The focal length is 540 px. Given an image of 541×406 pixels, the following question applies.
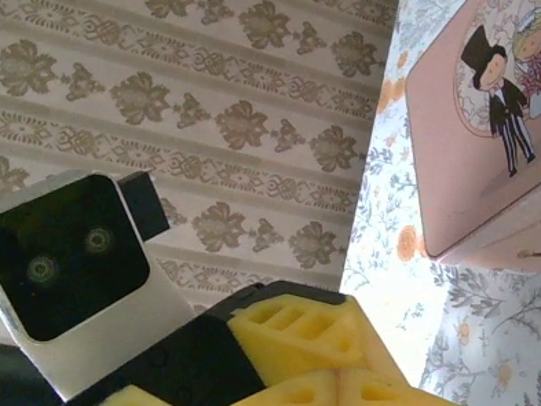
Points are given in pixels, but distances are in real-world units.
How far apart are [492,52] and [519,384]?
0.769 ft

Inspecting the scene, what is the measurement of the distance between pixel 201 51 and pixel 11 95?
0.764 ft

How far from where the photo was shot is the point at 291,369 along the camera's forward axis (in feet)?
0.485

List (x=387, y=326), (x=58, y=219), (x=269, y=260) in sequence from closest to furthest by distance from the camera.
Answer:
1. (x=58, y=219)
2. (x=387, y=326)
3. (x=269, y=260)

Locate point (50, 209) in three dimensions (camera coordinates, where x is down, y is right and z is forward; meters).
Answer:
(0.002, -0.064, 0.165)

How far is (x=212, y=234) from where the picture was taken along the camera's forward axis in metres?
0.737

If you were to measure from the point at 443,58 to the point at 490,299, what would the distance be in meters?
0.194

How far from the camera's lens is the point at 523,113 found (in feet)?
0.977

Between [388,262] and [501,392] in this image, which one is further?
[388,262]

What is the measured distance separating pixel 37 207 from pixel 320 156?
62.6 centimetres

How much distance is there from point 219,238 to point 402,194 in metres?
0.269

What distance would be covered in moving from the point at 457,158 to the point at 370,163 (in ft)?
1.087

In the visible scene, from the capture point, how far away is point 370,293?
0.613m

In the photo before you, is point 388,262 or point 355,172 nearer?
point 388,262

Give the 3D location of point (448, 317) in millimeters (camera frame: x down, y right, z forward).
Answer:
(102, 158, 466)

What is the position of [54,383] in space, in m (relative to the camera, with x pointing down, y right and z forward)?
(0.055, -0.066, 0.173)

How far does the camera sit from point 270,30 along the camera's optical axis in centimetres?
74.1

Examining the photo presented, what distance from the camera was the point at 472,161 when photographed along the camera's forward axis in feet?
1.104

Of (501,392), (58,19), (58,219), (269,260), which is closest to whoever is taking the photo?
(58,219)

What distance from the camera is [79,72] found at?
2.242 ft

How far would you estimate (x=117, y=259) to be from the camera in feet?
0.583

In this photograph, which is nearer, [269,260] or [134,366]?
[134,366]

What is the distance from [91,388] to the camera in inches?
6.74
